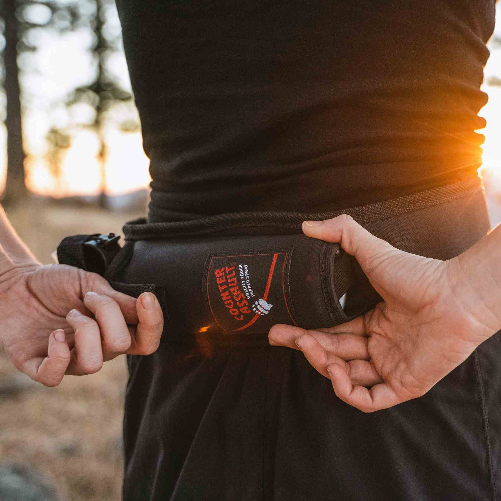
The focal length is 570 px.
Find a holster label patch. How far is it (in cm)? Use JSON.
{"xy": [248, 290], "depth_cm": 43.2}
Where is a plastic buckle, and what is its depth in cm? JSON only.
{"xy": [100, 251], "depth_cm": 50.6}
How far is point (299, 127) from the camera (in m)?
0.452
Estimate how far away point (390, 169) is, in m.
0.439
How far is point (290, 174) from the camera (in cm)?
45.3
